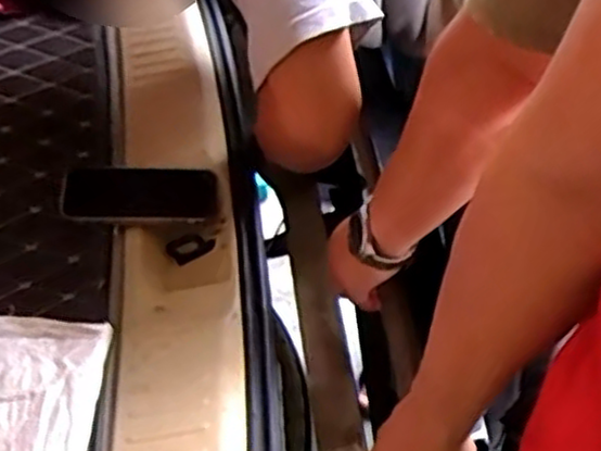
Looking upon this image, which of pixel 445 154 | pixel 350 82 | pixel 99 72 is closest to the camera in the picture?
pixel 445 154

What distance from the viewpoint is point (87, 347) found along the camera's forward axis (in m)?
0.666

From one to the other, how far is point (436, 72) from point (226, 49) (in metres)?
0.517

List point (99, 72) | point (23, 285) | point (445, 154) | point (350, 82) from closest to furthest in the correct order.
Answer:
1. point (445, 154)
2. point (350, 82)
3. point (23, 285)
4. point (99, 72)

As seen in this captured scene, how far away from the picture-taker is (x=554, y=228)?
0.397 meters

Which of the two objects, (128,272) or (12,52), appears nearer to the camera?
(128,272)

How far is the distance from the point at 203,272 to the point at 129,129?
198 millimetres

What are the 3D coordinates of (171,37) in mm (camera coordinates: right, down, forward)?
(-157, -235, 1005)

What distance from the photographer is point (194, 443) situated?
2.112 ft

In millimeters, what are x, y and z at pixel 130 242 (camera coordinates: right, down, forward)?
(-162, 17, 790)

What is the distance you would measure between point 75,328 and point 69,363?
0.034 metres

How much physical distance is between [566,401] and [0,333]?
0.470 meters

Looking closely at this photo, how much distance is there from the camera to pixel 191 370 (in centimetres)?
69.5

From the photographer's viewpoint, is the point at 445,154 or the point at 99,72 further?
the point at 99,72

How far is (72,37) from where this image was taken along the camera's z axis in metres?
1.016

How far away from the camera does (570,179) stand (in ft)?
1.223

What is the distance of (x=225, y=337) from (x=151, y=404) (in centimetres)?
8.9

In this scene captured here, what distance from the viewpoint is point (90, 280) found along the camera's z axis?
0.741 metres

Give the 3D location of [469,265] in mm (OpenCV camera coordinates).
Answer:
(99, 24, 446)

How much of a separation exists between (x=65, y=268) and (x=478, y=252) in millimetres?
455

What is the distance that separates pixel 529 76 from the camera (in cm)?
50.5

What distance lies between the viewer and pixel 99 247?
0.775 meters
